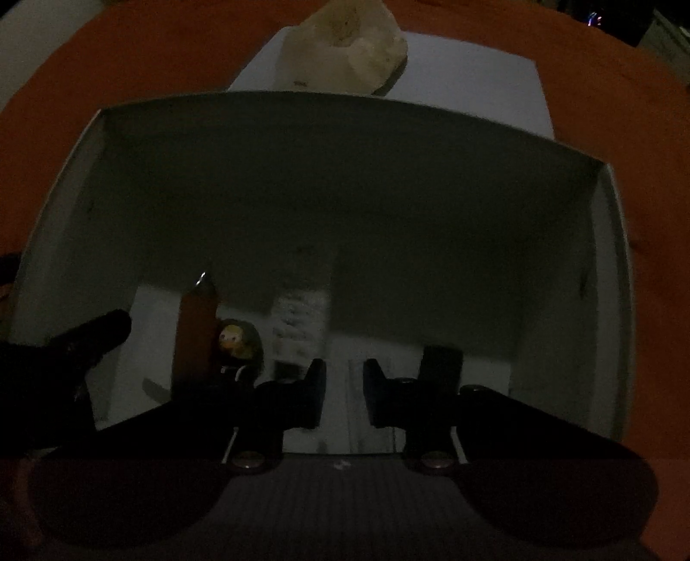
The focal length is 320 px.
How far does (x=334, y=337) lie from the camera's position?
227mm

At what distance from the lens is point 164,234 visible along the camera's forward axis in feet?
0.868

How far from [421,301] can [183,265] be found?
0.202 meters

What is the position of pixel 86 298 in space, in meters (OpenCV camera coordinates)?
(-0.210, 0.001, 0.189)

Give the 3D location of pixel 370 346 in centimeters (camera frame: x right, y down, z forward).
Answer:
(1.3, 3.4, 22.4)

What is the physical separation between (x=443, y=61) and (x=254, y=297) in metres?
0.352

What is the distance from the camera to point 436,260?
0.780ft

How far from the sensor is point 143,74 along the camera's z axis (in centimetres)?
37.8

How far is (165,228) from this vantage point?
266mm

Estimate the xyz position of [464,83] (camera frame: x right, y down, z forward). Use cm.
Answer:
(12.9, -24.4, 28.8)

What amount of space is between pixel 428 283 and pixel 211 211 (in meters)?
0.200

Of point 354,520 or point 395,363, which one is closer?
point 354,520

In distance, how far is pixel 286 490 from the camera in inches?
1.97

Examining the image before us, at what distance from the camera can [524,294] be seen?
0.220 meters

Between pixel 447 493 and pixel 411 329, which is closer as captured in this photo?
pixel 447 493

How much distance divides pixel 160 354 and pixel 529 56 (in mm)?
614

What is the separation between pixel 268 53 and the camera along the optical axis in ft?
1.135

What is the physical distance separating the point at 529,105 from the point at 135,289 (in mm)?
452

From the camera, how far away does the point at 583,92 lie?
11.90 inches
